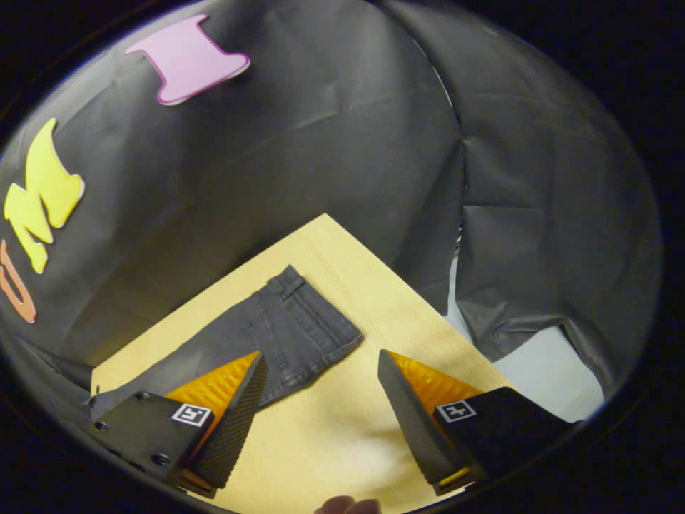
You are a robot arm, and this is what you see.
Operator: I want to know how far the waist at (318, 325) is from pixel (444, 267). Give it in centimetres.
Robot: Just about 63.8 cm.
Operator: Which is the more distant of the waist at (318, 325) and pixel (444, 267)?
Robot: Pixel (444, 267) is further away.
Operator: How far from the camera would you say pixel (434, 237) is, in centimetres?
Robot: Pixel (434, 237) sits about 54.0 cm away.
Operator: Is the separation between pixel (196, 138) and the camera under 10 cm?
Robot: Nope.
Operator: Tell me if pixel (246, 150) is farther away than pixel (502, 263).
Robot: Nope.
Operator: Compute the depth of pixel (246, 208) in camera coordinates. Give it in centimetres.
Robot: Somewhere near 32.2 cm.
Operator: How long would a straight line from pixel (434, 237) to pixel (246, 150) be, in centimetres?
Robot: The distance is about 46.7 cm.
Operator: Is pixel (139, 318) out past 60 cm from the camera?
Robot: Nope.
